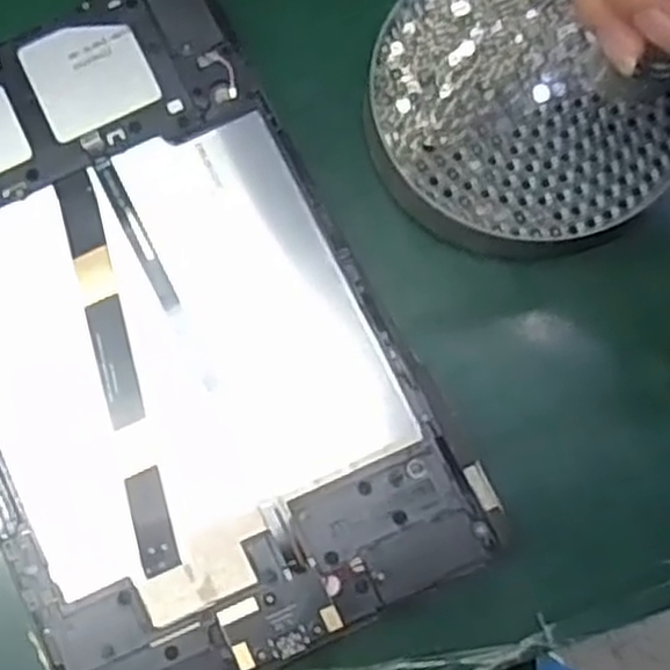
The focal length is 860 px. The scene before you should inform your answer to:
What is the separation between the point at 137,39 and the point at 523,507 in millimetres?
220

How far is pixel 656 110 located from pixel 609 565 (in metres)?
0.165

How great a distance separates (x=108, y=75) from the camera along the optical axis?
31.2 cm

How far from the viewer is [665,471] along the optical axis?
33.3 centimetres

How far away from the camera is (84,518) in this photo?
0.914ft

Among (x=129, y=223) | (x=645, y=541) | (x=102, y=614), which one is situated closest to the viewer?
(x=102, y=614)

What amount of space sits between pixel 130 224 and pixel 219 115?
0.168 ft

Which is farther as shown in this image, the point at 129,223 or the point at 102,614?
the point at 129,223

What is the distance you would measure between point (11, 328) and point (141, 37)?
11.7 centimetres

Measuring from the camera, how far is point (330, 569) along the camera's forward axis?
28.2 cm

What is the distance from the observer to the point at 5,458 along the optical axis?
27.9 cm

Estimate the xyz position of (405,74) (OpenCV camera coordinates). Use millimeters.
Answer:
(23, -95, 338)

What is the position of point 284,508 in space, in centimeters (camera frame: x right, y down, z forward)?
(-1.8, 5.7, 28.4)

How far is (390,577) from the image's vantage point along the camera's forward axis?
284 mm

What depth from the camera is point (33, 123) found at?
0.995ft

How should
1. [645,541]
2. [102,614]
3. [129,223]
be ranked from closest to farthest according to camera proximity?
[102,614] < [129,223] < [645,541]

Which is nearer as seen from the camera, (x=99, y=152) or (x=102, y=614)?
(x=102, y=614)

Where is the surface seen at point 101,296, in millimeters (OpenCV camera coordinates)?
(-82, -14, 293)

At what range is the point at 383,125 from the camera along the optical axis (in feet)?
1.096

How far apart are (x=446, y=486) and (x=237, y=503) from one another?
69 mm

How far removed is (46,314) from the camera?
0.289 meters
